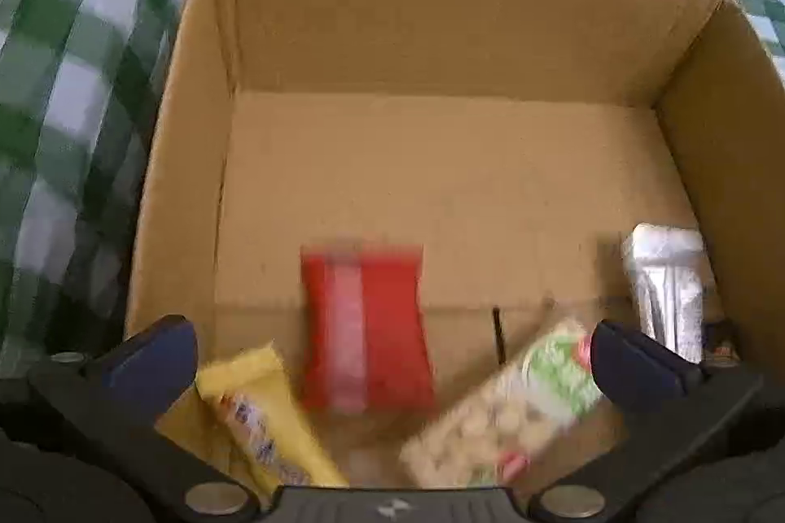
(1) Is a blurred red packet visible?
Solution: Yep
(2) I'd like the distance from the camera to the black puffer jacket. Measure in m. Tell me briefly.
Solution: No black puffer jacket in view, so I can't say.
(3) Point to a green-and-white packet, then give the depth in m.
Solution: (509, 406), 0.233 m
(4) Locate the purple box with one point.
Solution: The camera can't see the purple box from here.
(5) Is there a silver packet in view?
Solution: Yep
